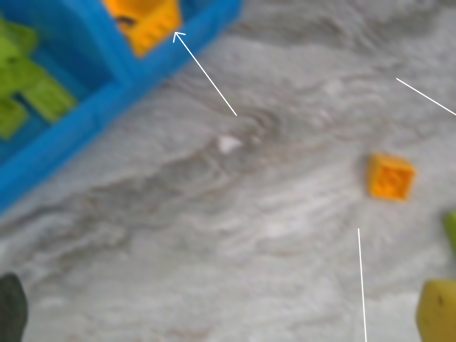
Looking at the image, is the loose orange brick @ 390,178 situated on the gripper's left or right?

Compared with the jaws, the loose orange brick @ 390,178 is off to the right.

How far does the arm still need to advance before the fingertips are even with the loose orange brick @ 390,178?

For the fingertips to be even with the loose orange brick @ 390,178, the arm must advance 25.0 centimeters.

